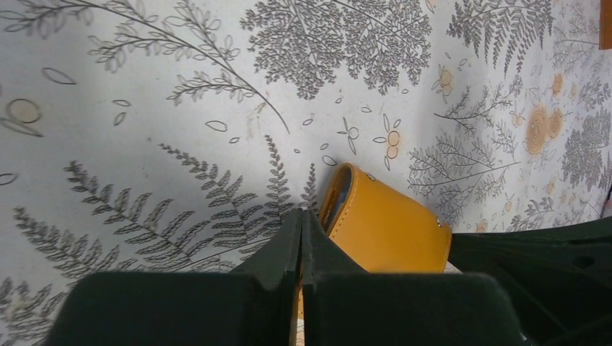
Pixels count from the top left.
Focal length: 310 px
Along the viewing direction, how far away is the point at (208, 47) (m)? 0.119 m
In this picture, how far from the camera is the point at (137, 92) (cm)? 10.8 cm
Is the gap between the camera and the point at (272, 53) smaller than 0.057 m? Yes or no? No
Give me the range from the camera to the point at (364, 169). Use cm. 17.3 cm
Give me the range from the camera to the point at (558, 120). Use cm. 31.4 cm
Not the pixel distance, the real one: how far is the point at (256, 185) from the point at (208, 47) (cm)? 5.9 cm
